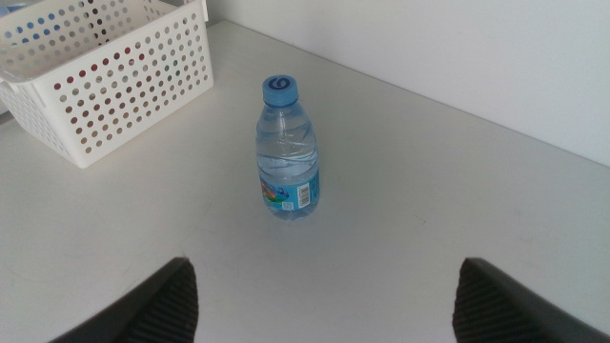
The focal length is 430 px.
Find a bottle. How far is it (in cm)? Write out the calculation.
Pixel: (285, 151)
Endpoints: (257, 148), (317, 145)
Span in the image = sqrt((317 - 257)^2 + (148 - 145)^2) = 60 px
Real span: about 6.0 cm
Depth = focal length * real span / span in the image = 430 * 6.0 / 60 = 43.0 cm
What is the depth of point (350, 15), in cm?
63.8
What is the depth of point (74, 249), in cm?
46.0
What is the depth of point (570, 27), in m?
0.458
